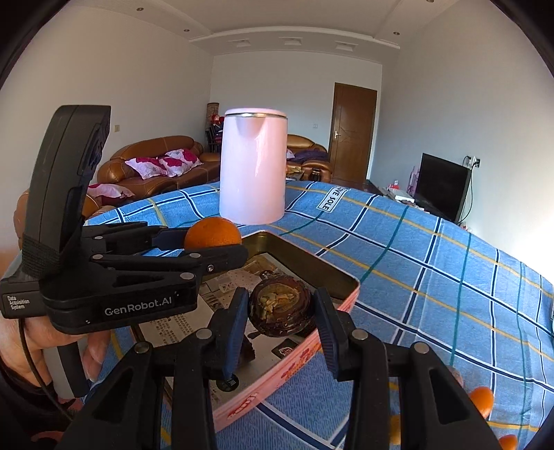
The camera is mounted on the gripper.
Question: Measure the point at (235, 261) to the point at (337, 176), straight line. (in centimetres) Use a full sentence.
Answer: The point at (235, 261) and the point at (337, 176) are 445.3 centimetres apart.

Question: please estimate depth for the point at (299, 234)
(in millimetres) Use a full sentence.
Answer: In camera coordinates, the point at (299, 234) has a depth of 373 millimetres.

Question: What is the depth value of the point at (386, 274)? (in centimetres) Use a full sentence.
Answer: The point at (386, 274) sits 28.5 centimetres from the camera.

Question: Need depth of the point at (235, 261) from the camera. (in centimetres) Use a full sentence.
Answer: The estimated depth of the point at (235, 261) from the camera is 15.0 centimetres.

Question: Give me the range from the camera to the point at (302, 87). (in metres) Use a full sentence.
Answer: The point at (302, 87) is at a depth of 3.396 metres.

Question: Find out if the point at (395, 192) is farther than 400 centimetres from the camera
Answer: No

